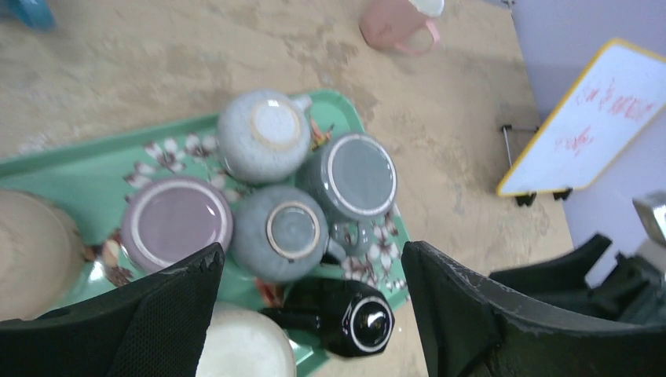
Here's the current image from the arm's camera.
Q1. What is the depth gap between the gripper fingertips and the green flowered tray located at <89, 176>, along the approach direction only in inches?
A1. 5.6 in.

Q2. The distance from the gripper fingertips to the speckled pale mug located at <348, 177> is what in inches?
A2. 8.6 in.

Q3. Lateral offset, tool tip to the green flowered tray located at <89, 176> in inches?
A3. 8.9 in left.

